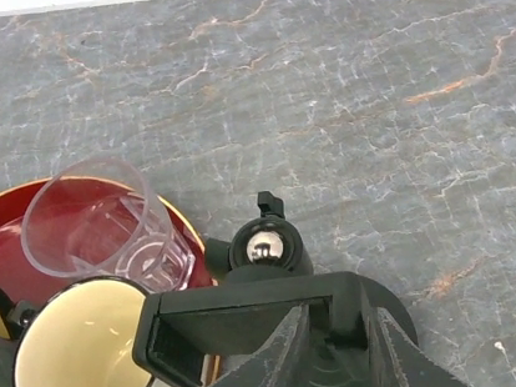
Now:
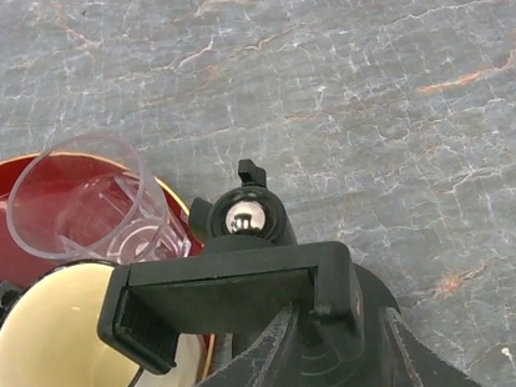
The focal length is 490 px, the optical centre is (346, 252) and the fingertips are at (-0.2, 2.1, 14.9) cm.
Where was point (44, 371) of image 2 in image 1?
[62, 383]
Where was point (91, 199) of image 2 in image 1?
[98, 219]
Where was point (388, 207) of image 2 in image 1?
[381, 213]
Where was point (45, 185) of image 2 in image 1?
[55, 208]
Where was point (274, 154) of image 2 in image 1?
[270, 167]
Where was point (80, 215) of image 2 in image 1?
[89, 235]
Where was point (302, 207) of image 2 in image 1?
[299, 218]
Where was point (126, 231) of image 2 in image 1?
[133, 248]
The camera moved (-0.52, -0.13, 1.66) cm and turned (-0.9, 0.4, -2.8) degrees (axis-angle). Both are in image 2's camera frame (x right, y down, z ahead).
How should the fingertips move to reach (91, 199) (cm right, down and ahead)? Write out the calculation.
In image 1: (98, 219)
Lens distortion: small
With the camera's turn undone = (98, 219) rotated by (0.9, -0.4, 2.8) degrees = (95, 199)
Parallax in x = 95 - 91 = 4 px, too small to triangulate
Depth by eye ≈ 33.2 cm
Right of the camera ≈ -17.5 cm
Down from the camera ≈ -3.6 cm
From the fingertips = (right, down, depth) - fingertips = (-17.5, -3.6, 33.2) - (-0.2, 2.1, 14.9) = (-17.3, -5.7, 18.3) cm
Is that point where the fingertips would close? no
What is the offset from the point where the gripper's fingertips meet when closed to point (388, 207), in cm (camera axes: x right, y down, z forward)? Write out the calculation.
In image 1: (381, 213)
Lens distortion: small
With the camera's turn undone = (381, 213) rotated by (0.9, -0.4, 2.8) degrees = (380, 207)
Parallax in x = 380 - 388 = -8 px, too small to triangulate
Depth by eye ≈ 35.8 cm
Right of the camera = (x - centre x) × depth / focal length = (388 - 346) × 35.8 / 490 = 3.1 cm
Down from the camera = (y - centre y) × depth / focal length = (207 - 252) × 35.8 / 490 = -3.3 cm
From the fingertips = (right, down, depth) - fingertips = (3.1, -3.3, 35.8) - (-0.2, 2.1, 14.9) = (3.3, -5.4, 20.9) cm
Is that point where the fingertips would close? no
